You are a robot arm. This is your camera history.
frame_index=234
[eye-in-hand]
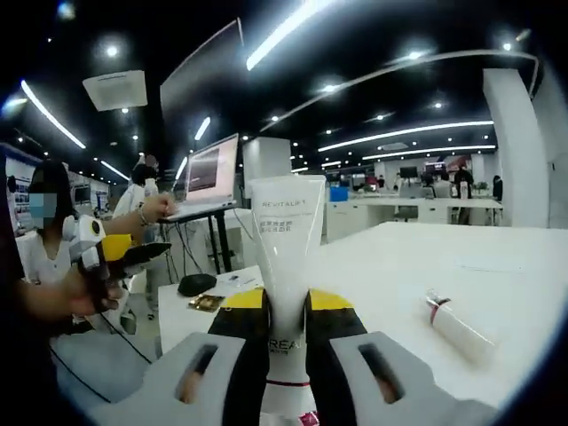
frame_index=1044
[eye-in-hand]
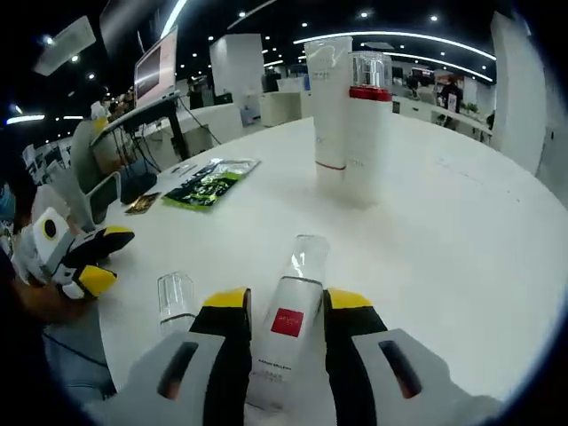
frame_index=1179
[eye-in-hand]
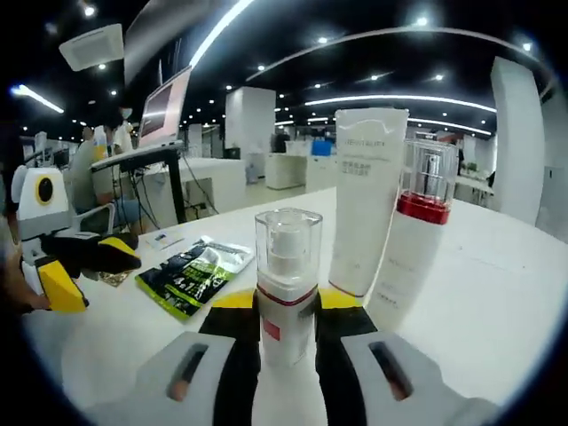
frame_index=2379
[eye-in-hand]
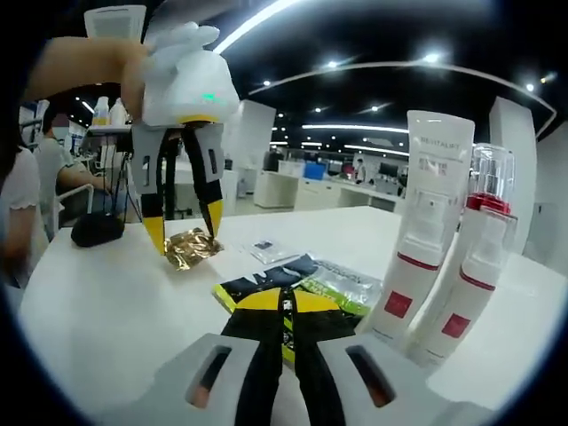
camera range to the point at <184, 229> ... 0.292 metres
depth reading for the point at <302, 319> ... 0.080 metres
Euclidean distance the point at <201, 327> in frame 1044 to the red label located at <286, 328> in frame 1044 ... 0.044 metres
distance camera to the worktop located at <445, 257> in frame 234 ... 0.392 metres
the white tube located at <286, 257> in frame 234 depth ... 0.098 metres
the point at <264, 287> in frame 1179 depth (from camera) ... 0.088 metres
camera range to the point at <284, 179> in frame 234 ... 0.106 metres
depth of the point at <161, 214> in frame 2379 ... 0.148 metres
